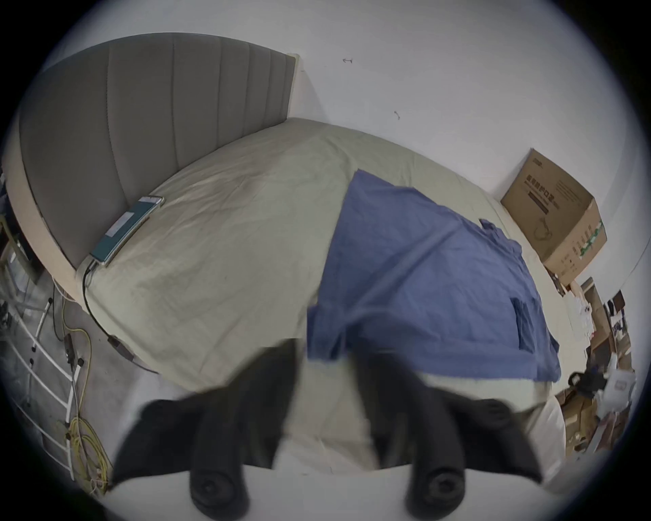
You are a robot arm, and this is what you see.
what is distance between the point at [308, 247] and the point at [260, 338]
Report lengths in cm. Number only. 13.6
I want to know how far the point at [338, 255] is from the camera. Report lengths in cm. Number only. 26.5
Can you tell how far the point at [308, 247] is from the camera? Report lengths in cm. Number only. 26.2
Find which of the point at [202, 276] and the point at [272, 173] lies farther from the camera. point at [272, 173]
